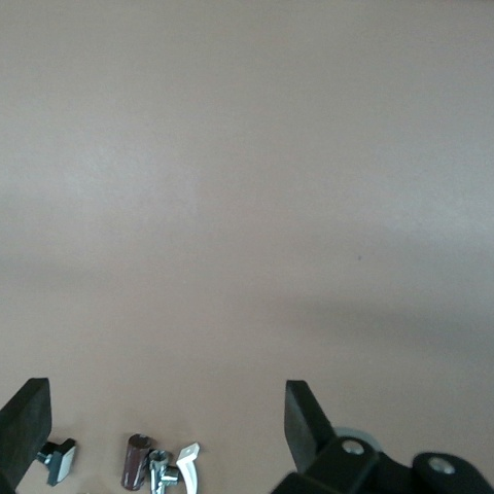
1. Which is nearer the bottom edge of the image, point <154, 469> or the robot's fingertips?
point <154, 469>
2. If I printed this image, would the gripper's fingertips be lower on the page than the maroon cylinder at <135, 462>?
no
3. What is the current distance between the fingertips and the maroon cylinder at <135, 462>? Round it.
40 centimeters
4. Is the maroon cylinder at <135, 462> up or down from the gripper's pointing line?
down
